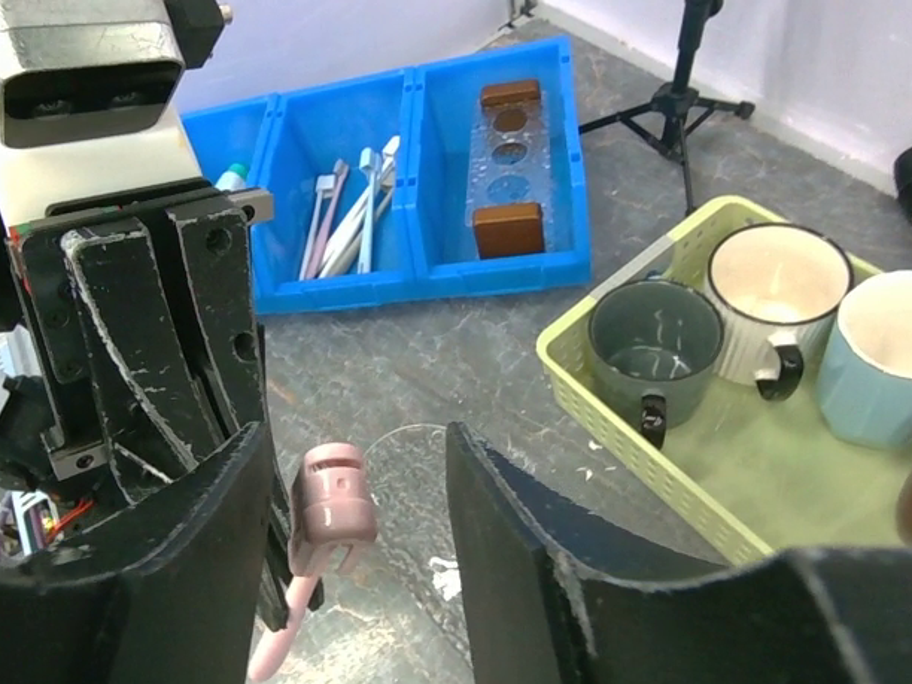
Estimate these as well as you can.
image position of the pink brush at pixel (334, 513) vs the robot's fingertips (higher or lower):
Lower.
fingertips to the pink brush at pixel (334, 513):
2.2cm.
